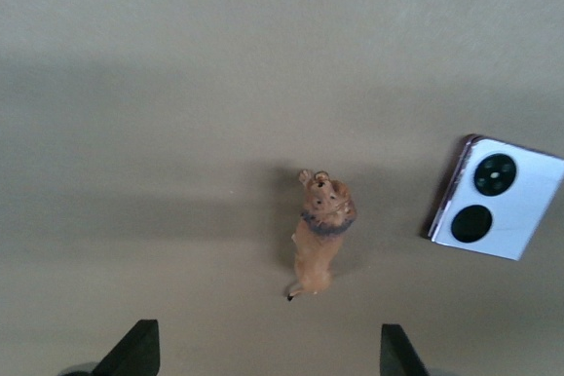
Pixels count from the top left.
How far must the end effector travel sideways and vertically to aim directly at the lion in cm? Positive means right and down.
[+3.0, -5.1]
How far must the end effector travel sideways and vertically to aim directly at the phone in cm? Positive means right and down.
[+16.0, -6.3]
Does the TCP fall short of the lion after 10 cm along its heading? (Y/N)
N
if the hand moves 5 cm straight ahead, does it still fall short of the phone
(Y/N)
Y
